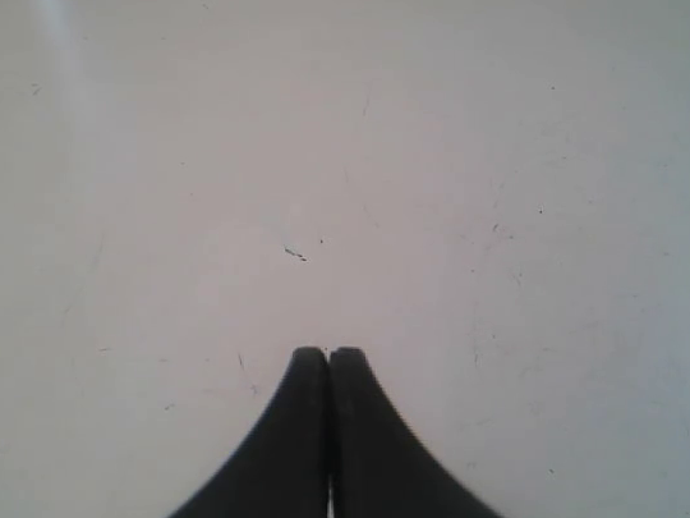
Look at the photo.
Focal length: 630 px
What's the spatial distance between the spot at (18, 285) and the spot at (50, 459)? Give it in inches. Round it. The real-world distance between the spot at (18, 285) and the spot at (50, 459) is approximately 4 in.
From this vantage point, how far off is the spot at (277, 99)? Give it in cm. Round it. The range from the camera to the spot at (277, 99) is 43 cm.
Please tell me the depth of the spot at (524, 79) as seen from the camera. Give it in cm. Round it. From the lens, the spot at (524, 79) is about 45 cm away.
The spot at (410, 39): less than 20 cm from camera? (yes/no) no
